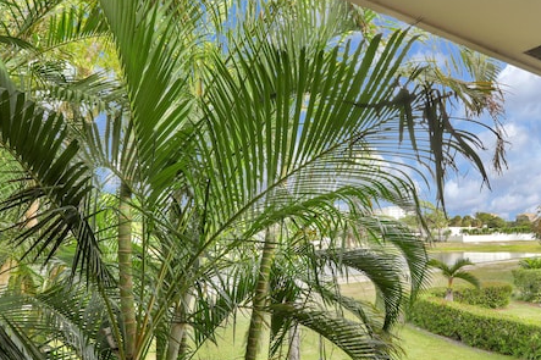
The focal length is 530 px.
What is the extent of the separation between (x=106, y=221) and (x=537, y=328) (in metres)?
7.86

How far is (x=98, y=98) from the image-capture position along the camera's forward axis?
7.95 feet

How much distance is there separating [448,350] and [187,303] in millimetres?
7916

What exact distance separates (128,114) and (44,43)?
177 cm

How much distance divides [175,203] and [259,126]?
0.46 metres

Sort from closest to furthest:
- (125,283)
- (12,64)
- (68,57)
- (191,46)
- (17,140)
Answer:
(17,140)
(125,283)
(191,46)
(12,64)
(68,57)

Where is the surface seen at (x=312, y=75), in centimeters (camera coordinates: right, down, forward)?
(12, -30, 153)

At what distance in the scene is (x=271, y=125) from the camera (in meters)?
1.60

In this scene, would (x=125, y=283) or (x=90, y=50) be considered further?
(x=90, y=50)

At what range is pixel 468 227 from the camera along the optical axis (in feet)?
28.2

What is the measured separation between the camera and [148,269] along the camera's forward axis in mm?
2045

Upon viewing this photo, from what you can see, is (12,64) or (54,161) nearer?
(54,161)

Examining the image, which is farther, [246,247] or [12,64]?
[12,64]

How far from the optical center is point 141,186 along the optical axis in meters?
1.63

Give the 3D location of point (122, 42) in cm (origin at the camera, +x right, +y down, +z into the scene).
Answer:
(-41, -38, 152)

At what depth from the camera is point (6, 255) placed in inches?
149

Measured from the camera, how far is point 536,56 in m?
2.52

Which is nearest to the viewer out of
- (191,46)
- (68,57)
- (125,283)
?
(125,283)

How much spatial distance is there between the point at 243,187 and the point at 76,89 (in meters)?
1.23

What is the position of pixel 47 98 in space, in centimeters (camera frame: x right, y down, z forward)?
(-102, -37, 255)

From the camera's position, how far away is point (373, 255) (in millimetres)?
2791

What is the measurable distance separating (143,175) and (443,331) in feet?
29.2

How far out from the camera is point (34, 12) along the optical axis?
265 centimetres
